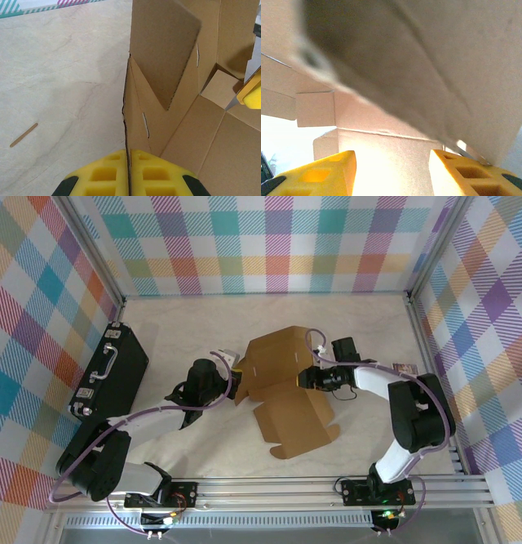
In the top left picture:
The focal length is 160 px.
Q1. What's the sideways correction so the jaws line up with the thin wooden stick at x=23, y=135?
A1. Left by 0.137 m

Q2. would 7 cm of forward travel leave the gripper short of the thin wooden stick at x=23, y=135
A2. Yes

